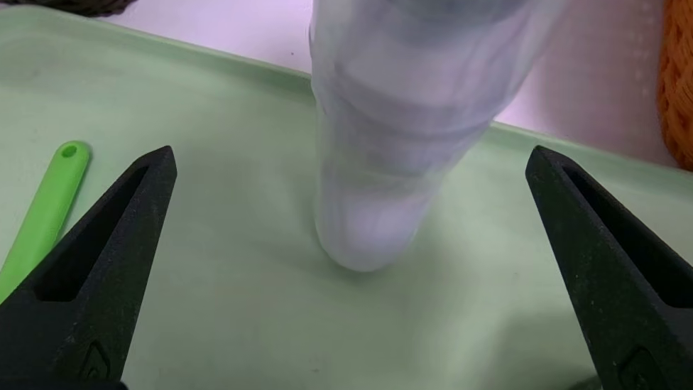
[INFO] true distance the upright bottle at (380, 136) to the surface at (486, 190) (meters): 0.125
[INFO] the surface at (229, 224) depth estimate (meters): 0.189
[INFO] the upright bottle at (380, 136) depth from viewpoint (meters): 0.087
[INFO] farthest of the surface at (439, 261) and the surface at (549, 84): surface at (549, 84)
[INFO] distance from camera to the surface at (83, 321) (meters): 0.068
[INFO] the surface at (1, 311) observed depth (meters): 0.066
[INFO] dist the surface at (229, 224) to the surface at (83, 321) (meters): 0.121
